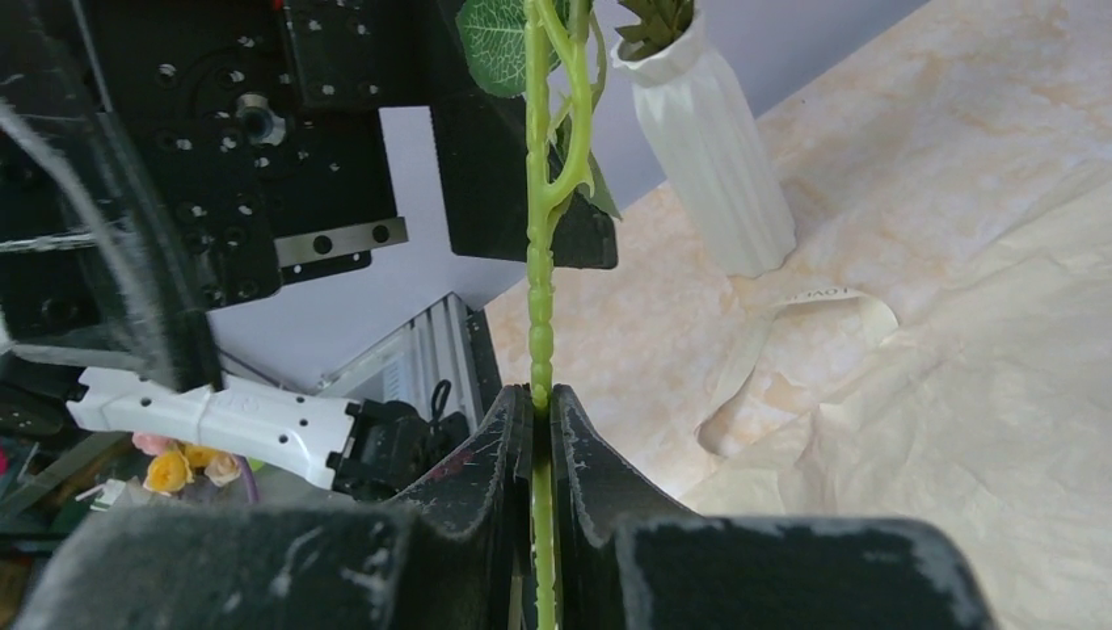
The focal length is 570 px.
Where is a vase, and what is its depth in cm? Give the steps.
Location: (696, 121)
Opposite edges: (663, 171), (757, 129)
Apparent span = sqrt((757 - 663)^2 + (171 - 129)^2) = 103 px
Real span: about 7.6 cm
Depth = focal length * real span / apparent span = 570 * 7.6 / 103 = 42.1 cm
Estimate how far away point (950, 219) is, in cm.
45.7
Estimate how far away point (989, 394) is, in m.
0.372
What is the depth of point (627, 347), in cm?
56.8
